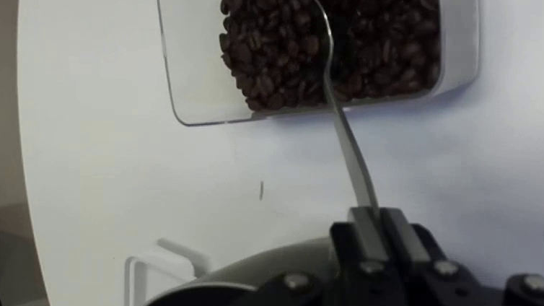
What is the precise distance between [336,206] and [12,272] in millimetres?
1076

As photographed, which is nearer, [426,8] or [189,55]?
[426,8]

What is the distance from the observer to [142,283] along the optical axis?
430 millimetres

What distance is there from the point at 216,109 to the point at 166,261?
0.129 metres

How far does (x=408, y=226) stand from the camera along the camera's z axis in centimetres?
15.3

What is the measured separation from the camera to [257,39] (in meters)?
0.283

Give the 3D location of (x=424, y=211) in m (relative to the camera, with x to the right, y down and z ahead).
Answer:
(0.079, 0.030, 0.273)

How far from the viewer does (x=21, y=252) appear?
1191 mm

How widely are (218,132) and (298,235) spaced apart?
0.294ft

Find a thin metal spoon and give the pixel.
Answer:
(350, 148)

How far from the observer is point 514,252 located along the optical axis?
0.809ft

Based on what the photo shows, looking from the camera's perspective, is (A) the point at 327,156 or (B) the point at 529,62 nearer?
(B) the point at 529,62

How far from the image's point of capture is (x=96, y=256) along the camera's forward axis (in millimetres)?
472

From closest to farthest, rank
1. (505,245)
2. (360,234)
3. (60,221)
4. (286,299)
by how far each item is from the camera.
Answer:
(286,299) < (360,234) < (505,245) < (60,221)

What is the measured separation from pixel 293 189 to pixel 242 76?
76mm

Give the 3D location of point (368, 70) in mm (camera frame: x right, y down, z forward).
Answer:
(45, -38, 249)

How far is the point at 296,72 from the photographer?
276 millimetres

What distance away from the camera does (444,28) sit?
0.221 metres
